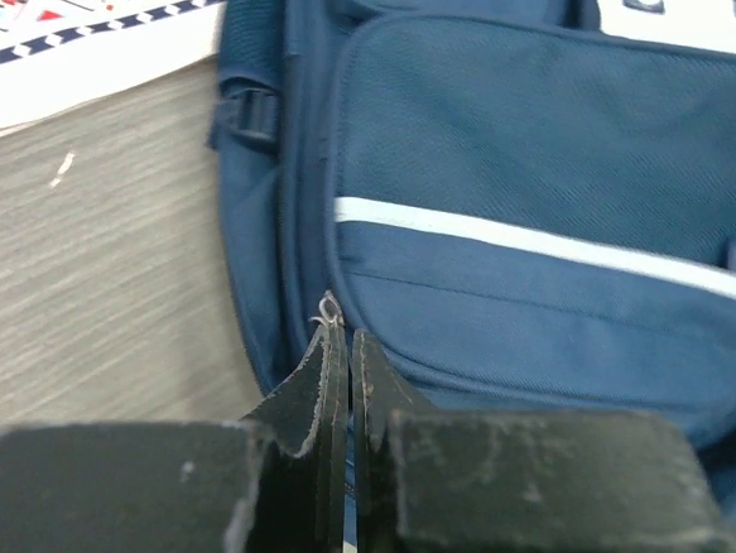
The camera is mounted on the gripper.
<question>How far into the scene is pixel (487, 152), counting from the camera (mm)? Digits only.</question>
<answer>226</answer>
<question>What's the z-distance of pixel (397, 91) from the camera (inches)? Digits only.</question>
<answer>8.8</answer>
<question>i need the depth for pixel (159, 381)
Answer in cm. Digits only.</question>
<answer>25.6</answer>
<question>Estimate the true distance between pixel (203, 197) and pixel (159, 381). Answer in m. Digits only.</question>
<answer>0.108</answer>
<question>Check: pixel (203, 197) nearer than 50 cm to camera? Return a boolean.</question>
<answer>true</answer>
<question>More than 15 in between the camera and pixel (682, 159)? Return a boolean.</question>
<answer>false</answer>
